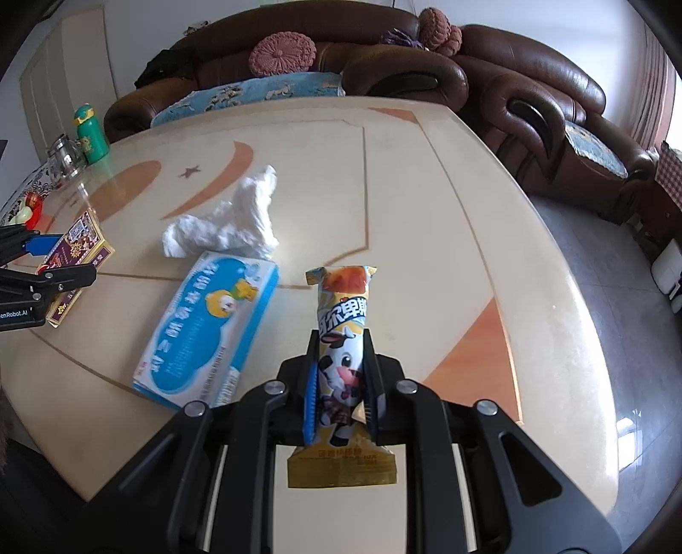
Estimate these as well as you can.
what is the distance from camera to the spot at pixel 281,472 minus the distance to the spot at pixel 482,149 -246 millimeters
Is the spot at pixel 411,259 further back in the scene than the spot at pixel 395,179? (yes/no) no
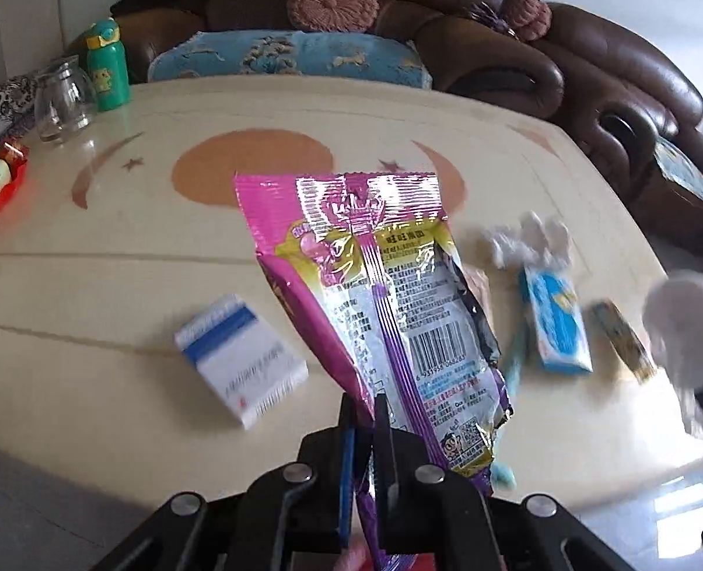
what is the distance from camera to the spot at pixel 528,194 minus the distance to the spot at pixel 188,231 126 millimeters
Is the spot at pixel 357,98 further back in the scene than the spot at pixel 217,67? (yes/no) no
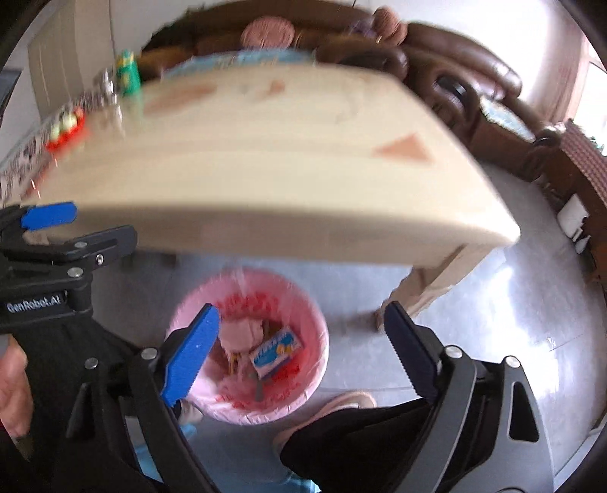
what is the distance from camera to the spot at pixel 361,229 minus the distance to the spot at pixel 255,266 -481 millimeters
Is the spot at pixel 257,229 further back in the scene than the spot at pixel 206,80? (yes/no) no
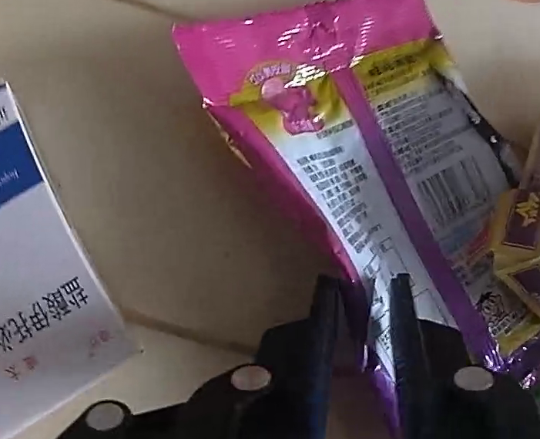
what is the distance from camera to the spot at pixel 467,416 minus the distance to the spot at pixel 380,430 -73 millimeters
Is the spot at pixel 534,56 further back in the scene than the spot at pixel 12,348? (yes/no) yes
